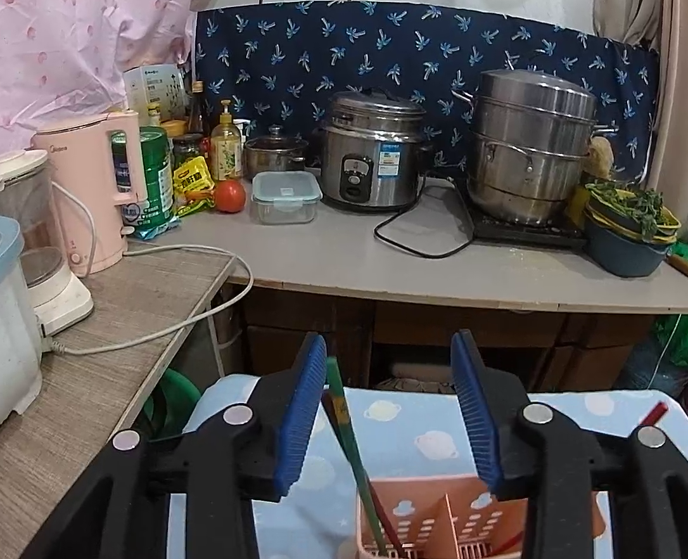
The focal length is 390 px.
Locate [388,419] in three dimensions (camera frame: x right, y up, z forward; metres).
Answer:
(0.050, -0.170, 0.448)

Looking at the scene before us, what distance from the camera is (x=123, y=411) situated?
34.9 centimetres

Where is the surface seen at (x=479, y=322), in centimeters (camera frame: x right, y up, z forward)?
(27.2, -9.1, 75.5)

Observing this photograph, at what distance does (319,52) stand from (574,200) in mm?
795

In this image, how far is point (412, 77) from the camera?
97.0 centimetres

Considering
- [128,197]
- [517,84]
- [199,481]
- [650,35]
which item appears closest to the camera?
[199,481]

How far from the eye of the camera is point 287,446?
79 mm

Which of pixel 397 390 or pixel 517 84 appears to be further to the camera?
pixel 397 390

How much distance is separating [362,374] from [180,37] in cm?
105.8

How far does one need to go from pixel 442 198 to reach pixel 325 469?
0.814m

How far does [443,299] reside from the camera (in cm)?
62.4

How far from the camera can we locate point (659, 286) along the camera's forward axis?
656 millimetres

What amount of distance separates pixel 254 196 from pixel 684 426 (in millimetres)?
885

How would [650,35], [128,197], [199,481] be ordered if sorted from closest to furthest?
[199,481], [128,197], [650,35]

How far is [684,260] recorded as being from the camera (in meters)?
0.706

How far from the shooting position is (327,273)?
67.0 cm

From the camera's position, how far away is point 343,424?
0.208 m

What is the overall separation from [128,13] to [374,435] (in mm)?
1013

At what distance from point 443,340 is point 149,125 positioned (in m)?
0.815

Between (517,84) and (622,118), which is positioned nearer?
(517,84)

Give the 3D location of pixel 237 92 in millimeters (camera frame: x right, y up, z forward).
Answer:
(-344, 565, 1074)

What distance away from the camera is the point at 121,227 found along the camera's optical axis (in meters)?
0.605

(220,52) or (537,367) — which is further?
(220,52)
